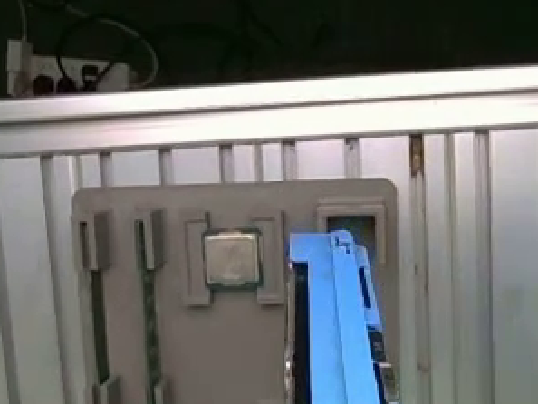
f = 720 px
<question>Which way does the grey parts holder at <183, 261> need to move, left or right, to be horizontally centred in the photo?</question>
<answer>Right.</answer>
<question>Is the square silver processor chip under 6 cm across?</question>
<answer>Yes.</answer>
